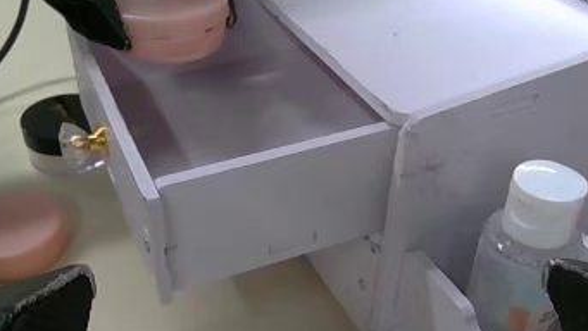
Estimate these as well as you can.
**Question:** For someone looking through this camera's viewfinder, is the white cap at (545, 199) on their right or left?
**Answer:** right

**Question:** With two side-by-side cameras at this spot, which would have the smaller pixel offset between views: the white cap at (545, 199) or the pink sponge?
**Answer:** the pink sponge

**Question:** Explaining to a person looking back at the camera: is the white-capped bottle at (530, 233) on their left or right relative to the pink sponge?
**Answer:** left

**Question:** As a shutter curtain closes across the frame starting from the right, which is hidden last, the pink sponge or the white cap at (545, 199)?
**Answer:** the pink sponge

**Question:** If this photo were mirrored left to right, would the white-capped bottle at (530, 233) end up on the left half?
**Answer:** yes

**Question:** If the pink sponge were perfectly sharp in this shot, would any blur on the white-capped bottle at (530, 233) come from it being behind the focus or in front of the focus?
**Answer:** in front of the focus

